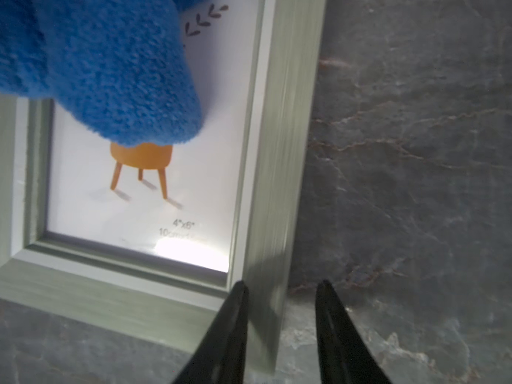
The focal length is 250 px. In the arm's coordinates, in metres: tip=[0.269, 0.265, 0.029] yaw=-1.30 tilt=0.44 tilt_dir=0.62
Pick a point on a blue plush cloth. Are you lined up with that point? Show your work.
Blue plush cloth: at (67, 30)
Where the gripper would land: (295, 277)
Gap right in the picture ≈ -0.059 m
Gap up in the picture ≈ 0.085 m
Picture right, in the arm's axes = (cos(yaw), sin(yaw)) = (cos(-1.30), sin(-1.30)) = (0.267, -0.964)
Picture up, in the arm's axes = (-sin(yaw), cos(yaw)) = (0.964, 0.267)
Move = gap right × picture right + gap up × picture up = -0.059 × (0.267, -0.964) + 0.085 × (0.964, 0.267) = (0.066, 0.080) m
New position = tip + move = (0.269, 0.265) + (0.066, 0.080) = (0.335, 0.345) m
Distance to move = √(0.066² + 0.080²) = 0.104 m
Lined up (within 0.02 m)? 0.104 ≥ 0.02, so no
